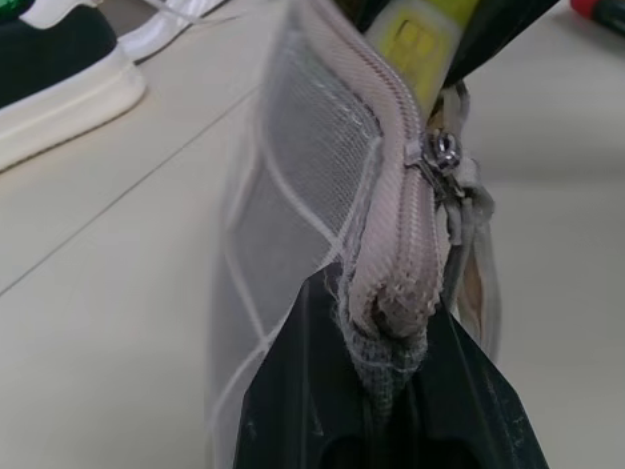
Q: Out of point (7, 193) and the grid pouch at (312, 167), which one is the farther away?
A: Looks like point (7, 193).
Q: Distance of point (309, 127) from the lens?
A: 4.3 in, roughly.
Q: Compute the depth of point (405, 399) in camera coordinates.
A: It's about 2.4 in away.
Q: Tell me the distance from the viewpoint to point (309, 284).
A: 3.0 in or so.
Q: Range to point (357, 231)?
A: It's 2.7 in away.
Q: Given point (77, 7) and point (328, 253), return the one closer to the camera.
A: Pretty sure it's point (328, 253).
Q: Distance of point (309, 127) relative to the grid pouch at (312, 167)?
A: It's about 0.3 in.
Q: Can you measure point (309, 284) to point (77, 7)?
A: I'd say 14.0 in.
